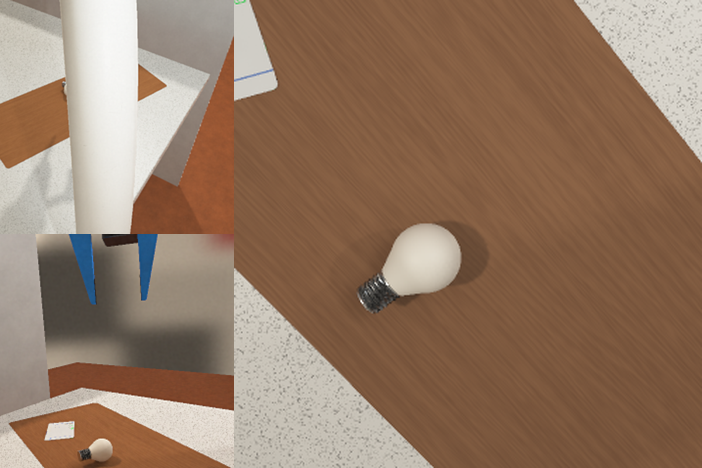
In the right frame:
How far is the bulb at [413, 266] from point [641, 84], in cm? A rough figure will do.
15

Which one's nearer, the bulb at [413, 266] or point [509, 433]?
bulb at [413, 266]

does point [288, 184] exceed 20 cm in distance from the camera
Yes.

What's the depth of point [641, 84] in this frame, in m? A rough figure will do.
0.33

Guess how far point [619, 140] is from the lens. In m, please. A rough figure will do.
0.34

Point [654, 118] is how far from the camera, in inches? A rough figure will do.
13

